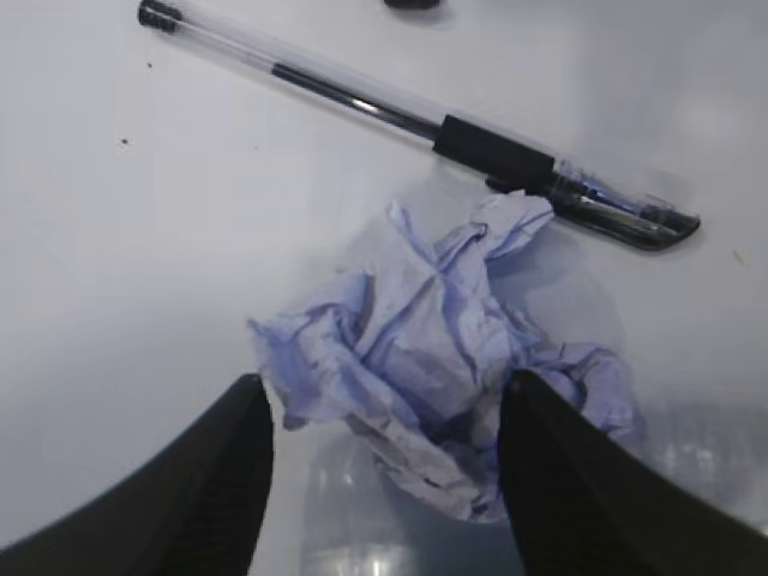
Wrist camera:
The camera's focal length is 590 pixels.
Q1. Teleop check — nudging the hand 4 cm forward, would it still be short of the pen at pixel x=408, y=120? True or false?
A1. True.

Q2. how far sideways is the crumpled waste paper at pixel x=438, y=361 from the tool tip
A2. Right by 1.1 cm.

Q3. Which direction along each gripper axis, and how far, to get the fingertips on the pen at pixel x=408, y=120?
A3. Right by 0.9 cm, then up by 4.4 cm, then forward by 5.8 cm.

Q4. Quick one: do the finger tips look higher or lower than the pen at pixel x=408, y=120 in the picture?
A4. Lower.

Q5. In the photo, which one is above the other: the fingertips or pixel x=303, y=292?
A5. Pixel x=303, y=292.

